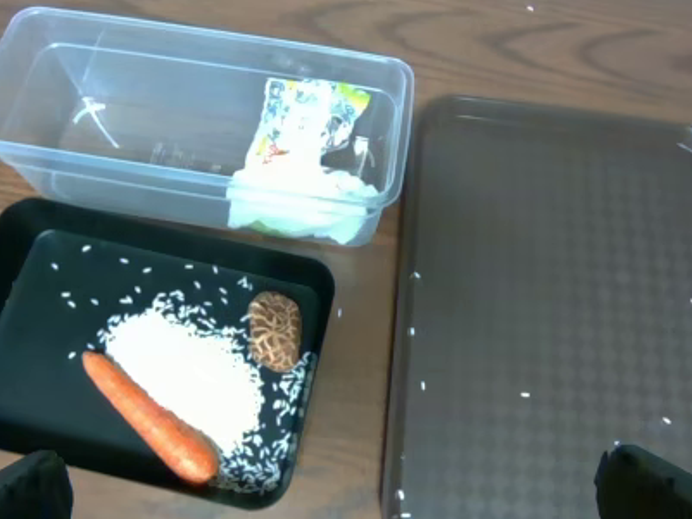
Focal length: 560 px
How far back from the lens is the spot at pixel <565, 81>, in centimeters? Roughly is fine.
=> It's roughly 57 centimeters from the lens.
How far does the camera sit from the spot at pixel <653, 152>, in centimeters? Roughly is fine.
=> It's roughly 54 centimeters from the lens.
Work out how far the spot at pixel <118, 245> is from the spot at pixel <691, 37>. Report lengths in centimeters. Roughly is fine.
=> 62 centimeters
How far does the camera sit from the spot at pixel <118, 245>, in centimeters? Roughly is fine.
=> Roughly 47 centimeters from the viewpoint.
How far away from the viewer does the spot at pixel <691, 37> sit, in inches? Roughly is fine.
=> 24 inches.
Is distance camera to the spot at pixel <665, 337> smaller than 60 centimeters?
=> Yep.
